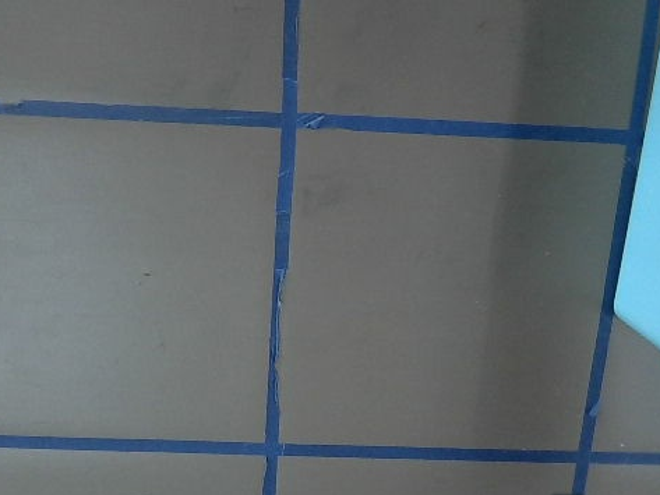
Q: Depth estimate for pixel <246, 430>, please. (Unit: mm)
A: roughly 475 mm
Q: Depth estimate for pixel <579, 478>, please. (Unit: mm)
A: roughly 504 mm
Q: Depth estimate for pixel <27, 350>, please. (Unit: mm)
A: roughly 451 mm
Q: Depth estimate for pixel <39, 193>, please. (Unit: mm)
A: roughly 433 mm
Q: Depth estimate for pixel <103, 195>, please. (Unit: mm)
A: roughly 437 mm
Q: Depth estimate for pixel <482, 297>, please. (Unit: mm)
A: roughly 471 mm
